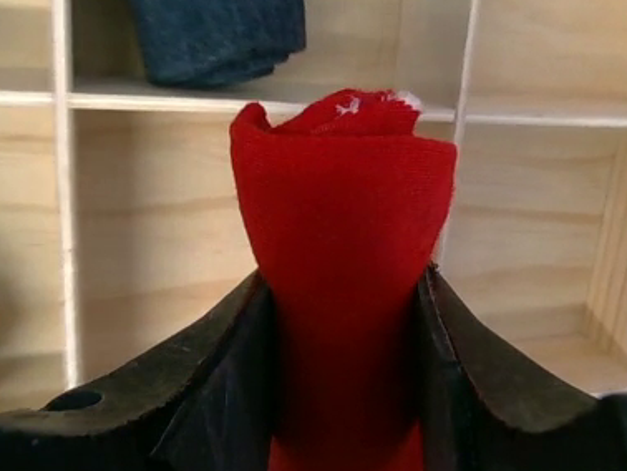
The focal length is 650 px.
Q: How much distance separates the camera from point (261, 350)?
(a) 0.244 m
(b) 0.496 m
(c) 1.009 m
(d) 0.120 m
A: d
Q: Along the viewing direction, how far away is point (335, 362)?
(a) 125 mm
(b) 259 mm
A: a
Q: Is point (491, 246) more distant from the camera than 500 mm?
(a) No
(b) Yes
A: a
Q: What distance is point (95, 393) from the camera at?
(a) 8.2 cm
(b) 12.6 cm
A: a
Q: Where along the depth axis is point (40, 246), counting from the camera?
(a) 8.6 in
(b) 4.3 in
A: a
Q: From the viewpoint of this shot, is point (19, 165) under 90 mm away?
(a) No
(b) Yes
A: a
